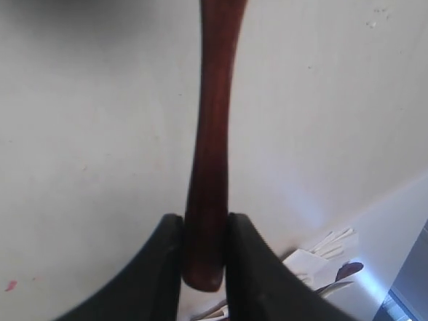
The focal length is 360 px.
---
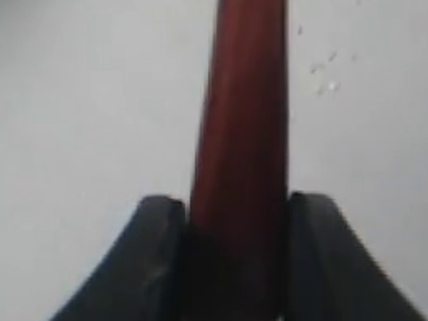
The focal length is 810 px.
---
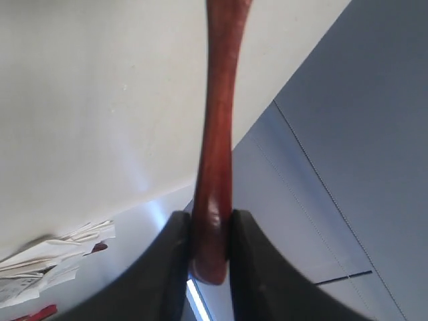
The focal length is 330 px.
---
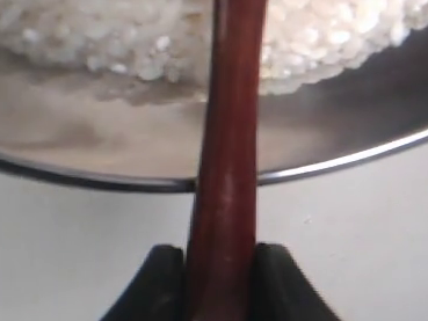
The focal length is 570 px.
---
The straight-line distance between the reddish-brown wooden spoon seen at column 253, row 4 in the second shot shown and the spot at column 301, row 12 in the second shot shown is 22.7 centimeters.
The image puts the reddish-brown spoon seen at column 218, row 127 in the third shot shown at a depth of 10.2 centimeters.
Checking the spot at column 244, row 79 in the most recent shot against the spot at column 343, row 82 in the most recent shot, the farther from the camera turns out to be the spot at column 343, row 82 in the most recent shot.
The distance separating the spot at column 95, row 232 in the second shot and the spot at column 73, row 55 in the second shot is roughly 7.2 centimeters.
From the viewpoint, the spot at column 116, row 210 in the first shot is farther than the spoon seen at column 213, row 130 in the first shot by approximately 18.4 centimeters.
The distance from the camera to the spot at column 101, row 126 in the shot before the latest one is 32.0 centimeters.
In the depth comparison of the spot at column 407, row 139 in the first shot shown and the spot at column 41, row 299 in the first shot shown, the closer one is the spot at column 41, row 299 in the first shot shown.
